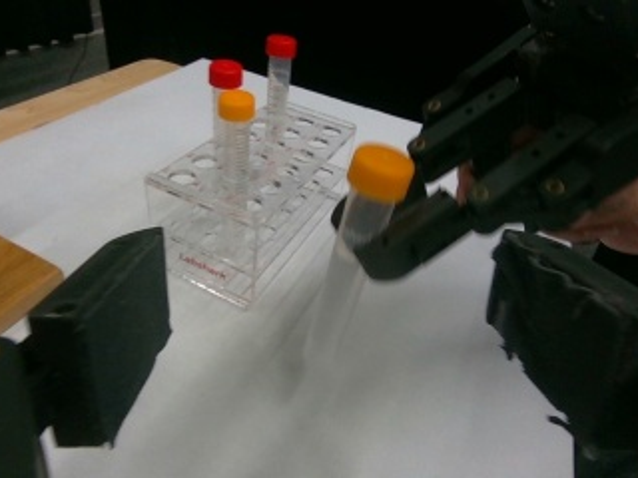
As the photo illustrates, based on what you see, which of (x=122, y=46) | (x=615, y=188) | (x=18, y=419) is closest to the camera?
(x=18, y=419)

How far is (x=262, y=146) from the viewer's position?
30.8 cm

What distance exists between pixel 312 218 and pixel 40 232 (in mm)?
208

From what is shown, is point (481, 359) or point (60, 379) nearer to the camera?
point (60, 379)

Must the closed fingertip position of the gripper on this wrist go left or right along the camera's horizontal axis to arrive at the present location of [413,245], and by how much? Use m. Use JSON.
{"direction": "right", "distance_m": 0.032}

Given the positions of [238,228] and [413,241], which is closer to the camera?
[413,241]

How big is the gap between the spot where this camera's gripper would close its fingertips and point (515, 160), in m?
0.086

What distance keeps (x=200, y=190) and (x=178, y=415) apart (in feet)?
0.413

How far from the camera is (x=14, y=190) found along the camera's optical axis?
33.4 cm

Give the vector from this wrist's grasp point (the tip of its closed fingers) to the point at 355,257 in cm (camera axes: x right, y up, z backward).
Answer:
(1.2, 0.1, -5.0)

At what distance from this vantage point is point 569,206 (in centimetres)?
14.6

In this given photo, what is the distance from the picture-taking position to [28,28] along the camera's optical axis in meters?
1.987

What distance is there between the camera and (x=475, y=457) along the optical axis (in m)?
0.229

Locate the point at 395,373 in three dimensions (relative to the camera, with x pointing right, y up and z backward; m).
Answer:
(0.045, -0.080, -0.261)

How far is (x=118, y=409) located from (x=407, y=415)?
195mm

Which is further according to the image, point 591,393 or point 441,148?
point 441,148

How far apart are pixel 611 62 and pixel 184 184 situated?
21.0 centimetres

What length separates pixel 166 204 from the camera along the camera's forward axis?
26.5 centimetres

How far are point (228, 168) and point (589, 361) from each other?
0.228 metres

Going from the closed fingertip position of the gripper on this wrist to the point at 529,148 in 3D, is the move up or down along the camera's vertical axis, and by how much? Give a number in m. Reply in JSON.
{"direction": "up", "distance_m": 0.039}

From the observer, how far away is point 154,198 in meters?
0.263

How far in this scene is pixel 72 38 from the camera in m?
2.223

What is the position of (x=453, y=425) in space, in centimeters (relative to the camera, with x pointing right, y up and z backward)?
(7.3, -10.2, -24.2)

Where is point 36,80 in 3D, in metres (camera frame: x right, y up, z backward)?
(-1.250, 0.703, -1.824)

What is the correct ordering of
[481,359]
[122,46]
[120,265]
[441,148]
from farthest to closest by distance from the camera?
1. [122,46]
2. [481,359]
3. [441,148]
4. [120,265]

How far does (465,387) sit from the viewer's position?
0.858ft

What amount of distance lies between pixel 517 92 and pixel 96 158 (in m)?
0.353
